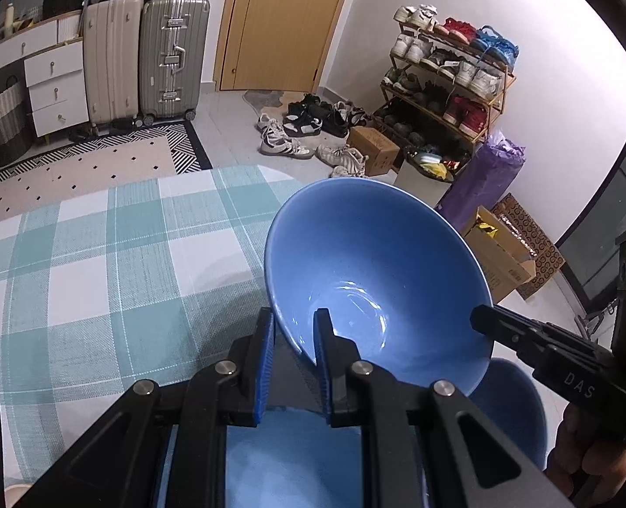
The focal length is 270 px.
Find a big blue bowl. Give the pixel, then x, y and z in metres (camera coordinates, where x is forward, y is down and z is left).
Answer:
[371, 273], at (0.219, 0.016, -0.048)

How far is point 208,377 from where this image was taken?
0.067m

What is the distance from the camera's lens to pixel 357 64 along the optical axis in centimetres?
198.6

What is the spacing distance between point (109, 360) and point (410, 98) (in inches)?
72.55

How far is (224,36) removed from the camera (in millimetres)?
1549

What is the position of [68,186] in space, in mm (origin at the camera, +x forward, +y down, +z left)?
(867, -320, 1180)

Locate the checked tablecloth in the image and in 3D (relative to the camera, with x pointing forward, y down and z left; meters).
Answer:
(82, 252), at (0.229, 0.001, 0.268)

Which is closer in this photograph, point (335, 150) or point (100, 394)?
point (100, 394)

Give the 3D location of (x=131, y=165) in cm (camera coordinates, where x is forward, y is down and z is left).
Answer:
(107.5, -44.3, 90.9)

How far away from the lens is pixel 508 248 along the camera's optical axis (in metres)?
1.072

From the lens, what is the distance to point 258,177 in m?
0.408

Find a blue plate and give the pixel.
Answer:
[297,466]

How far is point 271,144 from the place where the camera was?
4.752 feet

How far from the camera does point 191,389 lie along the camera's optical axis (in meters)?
0.061

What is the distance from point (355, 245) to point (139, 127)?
1763 millimetres

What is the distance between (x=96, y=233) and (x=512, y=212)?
6.229ft

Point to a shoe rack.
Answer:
(445, 81)

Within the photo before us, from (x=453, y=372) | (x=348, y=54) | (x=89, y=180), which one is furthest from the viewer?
(x=348, y=54)

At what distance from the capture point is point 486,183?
1.197 meters

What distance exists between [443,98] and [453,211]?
702mm

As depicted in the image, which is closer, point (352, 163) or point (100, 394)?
point (100, 394)
